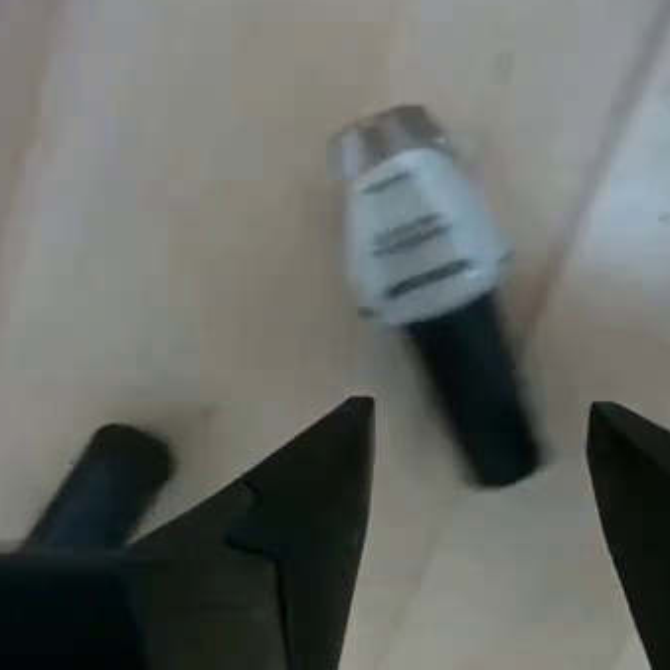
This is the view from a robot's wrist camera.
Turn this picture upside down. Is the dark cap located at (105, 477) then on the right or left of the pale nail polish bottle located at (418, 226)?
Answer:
right
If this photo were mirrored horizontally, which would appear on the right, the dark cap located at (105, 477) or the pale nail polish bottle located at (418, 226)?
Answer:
the dark cap
